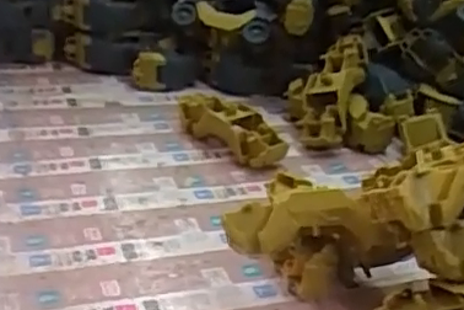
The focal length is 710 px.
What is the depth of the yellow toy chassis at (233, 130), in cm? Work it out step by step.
Edge pixels: (179, 97), (284, 158)
True size ≈ 15.1 cm
Size in pixels = √((284 − 179)² + (158 − 97)²) = 121 px
Distance = focal length × true size / size in pixels = 710 × 15.1 / 121 = 88.6 cm
